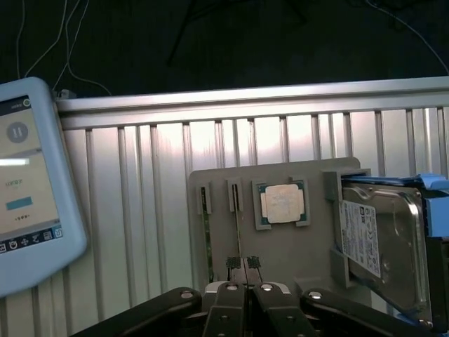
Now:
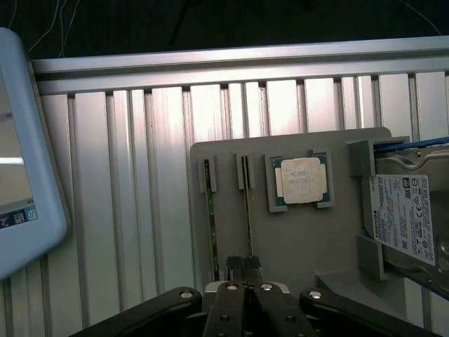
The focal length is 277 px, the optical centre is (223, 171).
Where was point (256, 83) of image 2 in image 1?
[245, 119]
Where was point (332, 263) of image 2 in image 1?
[309, 272]
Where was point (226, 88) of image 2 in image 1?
[220, 122]
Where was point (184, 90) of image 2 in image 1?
[184, 125]
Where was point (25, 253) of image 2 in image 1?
[53, 265]
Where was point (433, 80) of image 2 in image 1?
[396, 116]
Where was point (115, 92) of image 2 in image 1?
[126, 127]
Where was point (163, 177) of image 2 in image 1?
[166, 199]
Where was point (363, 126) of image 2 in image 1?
[336, 154]
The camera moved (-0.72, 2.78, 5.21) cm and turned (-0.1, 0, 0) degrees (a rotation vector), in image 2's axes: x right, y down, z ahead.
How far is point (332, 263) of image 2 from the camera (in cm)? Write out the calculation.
In image 1: (309, 272)
Lens distortion: small
With the camera's turn undone = (309, 272) rotated by (0.1, 0, 0) degrees = (309, 271)
Disparity in x = 309 - 332 = -23 px
Pixels from centre = 309 - 223 = 86 px
Depth = (focal length × move right - pixels from centre × move ahead) / disparity = (277 × (-0.72) - 86 × 5.21) / (-23) = (-199.44 - 448.06) / (-23) = -647.5 / (-23) = 28.2 cm
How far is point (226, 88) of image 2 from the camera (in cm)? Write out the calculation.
In image 1: (220, 122)
Lens distortion: small
With the camera's turn undone = (220, 122) rotated by (0.1, 0, 0) degrees = (220, 122)
Disparity in y = 122 - 88 = 34 px
Pixels from centre = 122 - 171 = -49 px
Depth = (focal length × move down - pixels from centre × move ahead) / disparity = (277 × 2.78 - (-49) × 5.21) / 34 = (770.06 - (-255.29)) / 34 = 1025.35 / 34 = 30.2 cm
